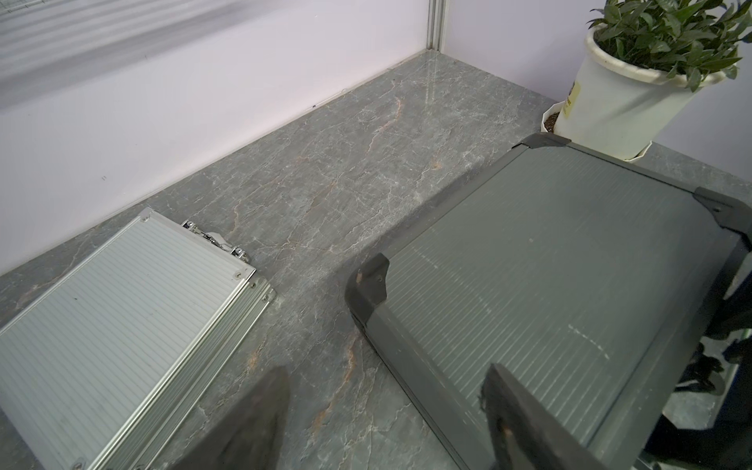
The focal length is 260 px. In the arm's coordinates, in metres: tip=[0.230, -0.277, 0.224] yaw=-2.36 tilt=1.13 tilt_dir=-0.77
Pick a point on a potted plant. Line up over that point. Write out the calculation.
Potted plant: pixel (662, 46)
Where the gripper would land: (390, 424)
Gap right in the image ≈ 0.316 m
Gap up in the image ≈ 0.311 m
Image right, in the arm's axes = (cos(yaw), sin(yaw)) = (cos(-2.36), sin(-2.36)) = (-0.710, -0.704)
Image up, in the arm's axes = (-sin(yaw), cos(yaw)) = (0.704, -0.710)
Move = gap right · image right + gap up · image up = 0.316 · (-0.710, -0.704) + 0.311 · (0.704, -0.710) = (-0.005, -0.443) m
Goal = tip + move = (0.230, -0.277) + (-0.005, -0.443) = (0.225, -0.720) m
Length of the move = √((-0.005)² + (-0.443)²) = 0.443 m
Lined up before the move (within 0.02 m)? 0.443 ≥ 0.02, so no
